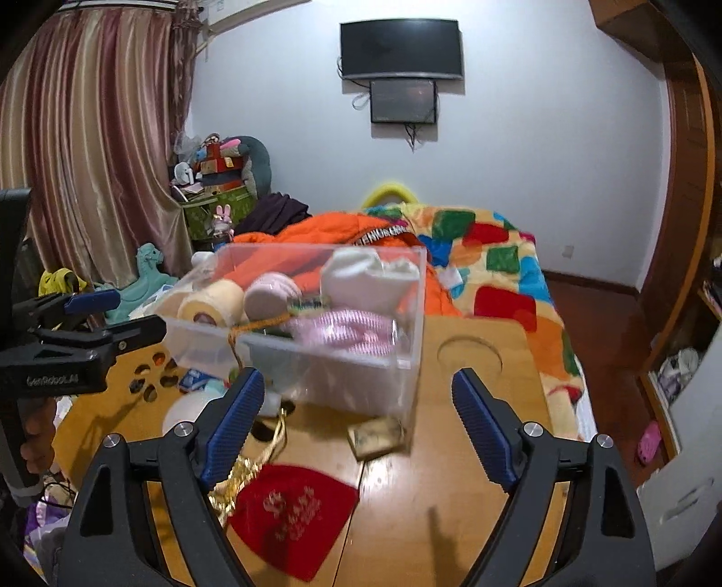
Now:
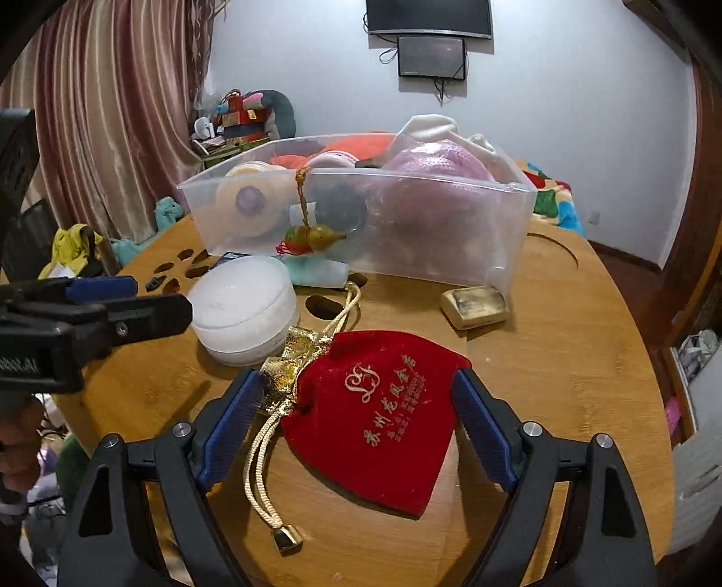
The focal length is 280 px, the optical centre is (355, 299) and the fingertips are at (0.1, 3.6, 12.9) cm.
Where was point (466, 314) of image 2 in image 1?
[361, 449]
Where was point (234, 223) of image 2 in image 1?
[194, 337]
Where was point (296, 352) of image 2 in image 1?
[237, 474]
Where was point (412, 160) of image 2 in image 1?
[316, 336]
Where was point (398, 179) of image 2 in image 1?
[304, 355]
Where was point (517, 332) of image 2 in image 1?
[411, 455]
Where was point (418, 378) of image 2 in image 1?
[314, 502]
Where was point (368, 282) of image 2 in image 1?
[295, 410]
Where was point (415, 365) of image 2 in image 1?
[313, 493]
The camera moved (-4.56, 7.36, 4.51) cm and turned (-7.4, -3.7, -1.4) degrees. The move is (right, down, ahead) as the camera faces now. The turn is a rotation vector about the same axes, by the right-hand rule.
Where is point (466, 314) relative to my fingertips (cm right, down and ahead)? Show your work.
Same point in image 1: (361, 449)
Lens distortion: too large to triangulate
Depth ≈ 14.0 cm
Right of the camera ≈ 5.9 cm
Down from the camera ≈ 0.8 cm
From the fingertips = (right, down, depth) − fingertips = (5.9, 0.8, 14.0) − (0.1, 3.6, 12.9) = (5.8, -2.8, 1.1) cm
Is that point where the fingertips would close? no
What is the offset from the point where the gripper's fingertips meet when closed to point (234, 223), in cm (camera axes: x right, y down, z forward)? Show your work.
Same point in image 1: (194, 337)
Lens distortion: too large to triangulate
Depth ≈ 19.5 cm
Right of the camera ≈ -9.3 cm
Down from the camera ≈ -5.9 cm
From the fingertips = (right, down, depth) − fingertips = (-9.3, -5.9, 19.5) − (0.1, 3.6, 12.9) = (-9.4, -9.5, 6.6) cm
Is that point where the fingertips would close? no
